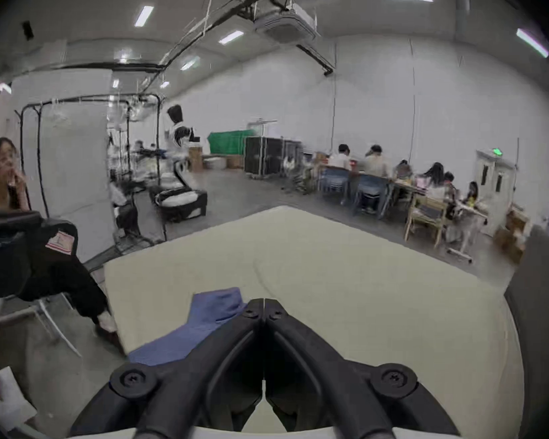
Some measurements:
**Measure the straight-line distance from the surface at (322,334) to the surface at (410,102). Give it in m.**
6.28 metres

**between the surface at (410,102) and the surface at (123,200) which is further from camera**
The surface at (410,102)

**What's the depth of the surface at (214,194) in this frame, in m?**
3.82 metres

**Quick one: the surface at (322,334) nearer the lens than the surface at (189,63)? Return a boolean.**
True

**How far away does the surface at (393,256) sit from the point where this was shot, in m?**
1.00 metres

